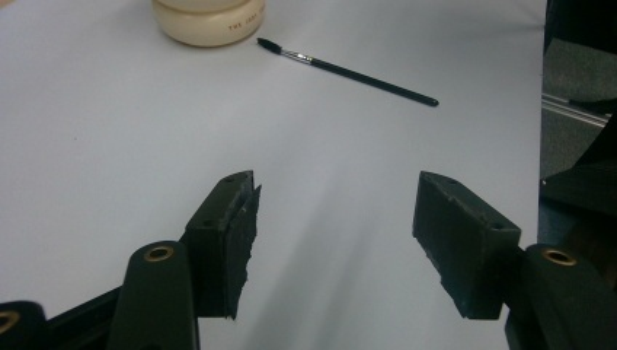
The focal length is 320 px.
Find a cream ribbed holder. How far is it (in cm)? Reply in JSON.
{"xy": [202, 22], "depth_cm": 26.2}
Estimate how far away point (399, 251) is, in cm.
18.9
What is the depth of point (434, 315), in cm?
17.1
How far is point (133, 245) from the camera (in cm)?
18.4
